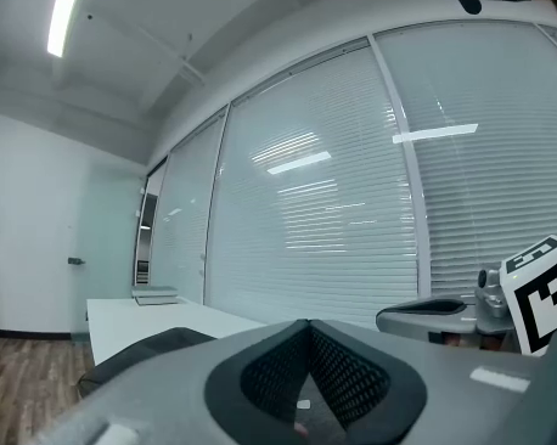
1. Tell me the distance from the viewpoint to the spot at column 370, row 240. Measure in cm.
56.9 centimetres.
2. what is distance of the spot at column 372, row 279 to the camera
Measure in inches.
21.1 inches.
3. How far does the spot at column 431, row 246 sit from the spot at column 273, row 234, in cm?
62.1 centimetres.
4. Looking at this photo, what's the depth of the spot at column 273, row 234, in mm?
826 millimetres.
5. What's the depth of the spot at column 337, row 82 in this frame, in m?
0.799 metres.
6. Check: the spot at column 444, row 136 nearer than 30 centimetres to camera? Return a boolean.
False
